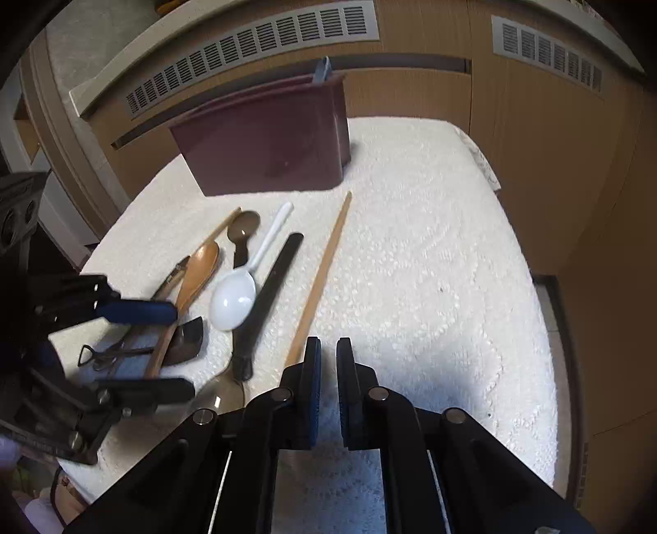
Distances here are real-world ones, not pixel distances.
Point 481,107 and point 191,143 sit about 45.0 centimetres from each other.
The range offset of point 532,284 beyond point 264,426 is 7.4 centimetres.
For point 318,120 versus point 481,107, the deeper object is point 481,107.
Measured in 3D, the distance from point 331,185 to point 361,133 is 15.8 centimetres.
